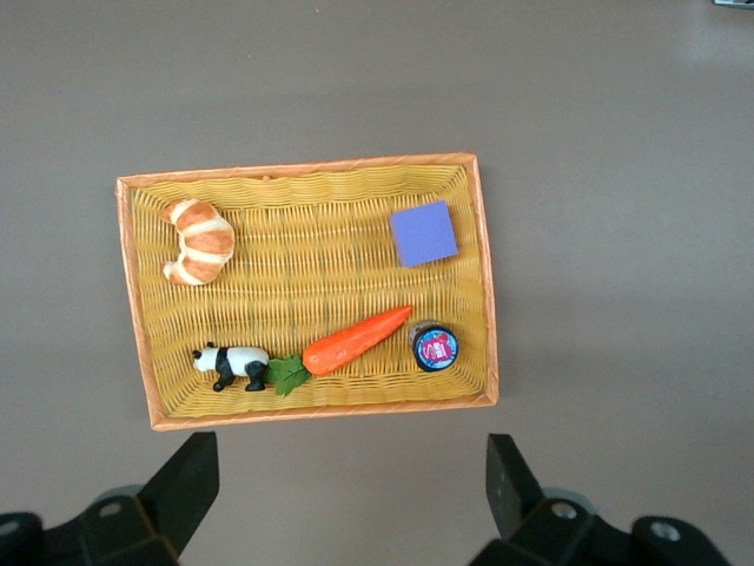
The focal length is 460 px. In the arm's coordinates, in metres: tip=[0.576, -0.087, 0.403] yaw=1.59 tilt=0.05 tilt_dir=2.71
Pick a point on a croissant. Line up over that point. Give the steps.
Croissant: pixel (199, 241)
Where the gripper would land: (365, 328)
Offset right in the picture ~ -0.182 m
Offset up in the picture ~ 0.106 m
Picture right, in the arm's axes = (cos(yaw), sin(yaw)) = (cos(1.59), sin(1.59)) = (-0.019, 1.000)
Picture up, in the arm's axes = (-sin(yaw), cos(yaw)) = (-1.000, -0.019)
Move = offset right * picture right + offset up * picture up = -0.182 * (-0.019, 1.000) + 0.106 * (-1.000, -0.019) = (-0.103, -0.184) m
Target = tip + move = (0.576, -0.087) + (-0.103, -0.184) = (0.473, -0.271) m
Length of the move = sqrt((-0.103)**2 + (-0.184)**2) = 0.211 m
Lined up already (within 0.02 m)? 0.211 >= 0.02, so no
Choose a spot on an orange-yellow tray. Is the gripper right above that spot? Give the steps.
Orange-yellow tray: pixel (140, 307)
Where the gripper would land: (365, 328)
Offset right in the picture ~ -0.250 m
Offset up in the picture ~ 0.033 m
Picture right, in the arm's axes = (cos(yaw), sin(yaw)) = (cos(1.59), sin(1.59)) = (-0.019, 1.000)
Picture up, in the arm's axes = (-sin(yaw), cos(yaw)) = (-1.000, -0.019)
Move = offset right * picture right + offset up * picture up = -0.250 * (-0.019, 1.000) + 0.033 * (-1.000, -0.019) = (-0.028, -0.251) m
Target = tip + move = (0.576, -0.087) + (-0.028, -0.251) = (0.548, -0.338) m
Length of the move = sqrt((-0.028)**2 + (-0.251)**2) = 0.253 m
Lined up (within 0.02 m)? 0.253 >= 0.02, so no
